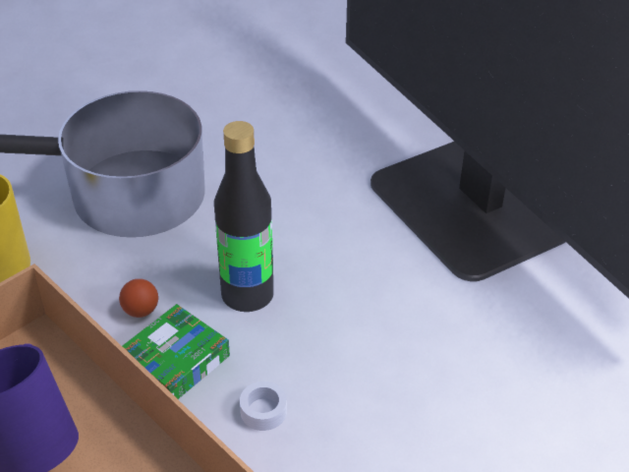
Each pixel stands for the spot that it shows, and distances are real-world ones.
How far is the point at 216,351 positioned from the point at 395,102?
1.709 ft

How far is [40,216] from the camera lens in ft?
4.049

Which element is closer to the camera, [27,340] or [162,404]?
[162,404]

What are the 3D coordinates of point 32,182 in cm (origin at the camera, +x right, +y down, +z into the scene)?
(-35.8, -6.8, 128.1)

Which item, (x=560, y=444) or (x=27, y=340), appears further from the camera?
(x=27, y=340)

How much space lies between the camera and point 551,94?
40.26 inches

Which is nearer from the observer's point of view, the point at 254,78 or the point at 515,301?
the point at 515,301

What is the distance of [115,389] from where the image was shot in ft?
3.408

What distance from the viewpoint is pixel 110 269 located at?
3.835 ft

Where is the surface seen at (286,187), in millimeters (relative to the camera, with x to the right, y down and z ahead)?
(-36, -62, 1278)

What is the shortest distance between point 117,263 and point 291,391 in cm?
27.8

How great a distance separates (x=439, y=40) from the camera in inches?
45.94

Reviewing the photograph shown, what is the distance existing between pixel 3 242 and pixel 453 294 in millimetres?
505

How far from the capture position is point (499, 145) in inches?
44.67

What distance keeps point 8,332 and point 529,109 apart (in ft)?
1.992

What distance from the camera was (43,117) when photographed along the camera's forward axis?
54.34 inches

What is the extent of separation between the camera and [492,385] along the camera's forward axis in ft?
3.445
